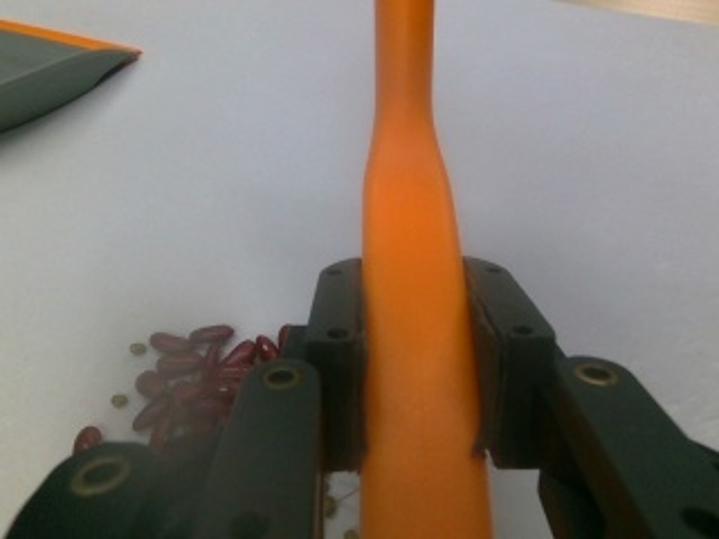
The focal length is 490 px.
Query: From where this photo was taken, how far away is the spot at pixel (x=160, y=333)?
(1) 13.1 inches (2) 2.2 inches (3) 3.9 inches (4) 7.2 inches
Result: (4) 7.2 inches
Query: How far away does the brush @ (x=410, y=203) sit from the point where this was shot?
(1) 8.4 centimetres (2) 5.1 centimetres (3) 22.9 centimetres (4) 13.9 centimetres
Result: (1) 8.4 centimetres
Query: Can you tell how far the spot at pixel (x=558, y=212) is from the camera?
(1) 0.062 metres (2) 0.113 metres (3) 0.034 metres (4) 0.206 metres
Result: (4) 0.206 metres
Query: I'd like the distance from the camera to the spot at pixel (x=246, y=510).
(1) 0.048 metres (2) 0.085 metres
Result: (1) 0.048 metres
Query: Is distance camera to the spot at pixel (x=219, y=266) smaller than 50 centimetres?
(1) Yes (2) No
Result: (1) Yes
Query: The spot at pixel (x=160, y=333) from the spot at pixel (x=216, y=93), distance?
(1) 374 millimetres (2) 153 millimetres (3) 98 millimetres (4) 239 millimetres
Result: (2) 153 millimetres
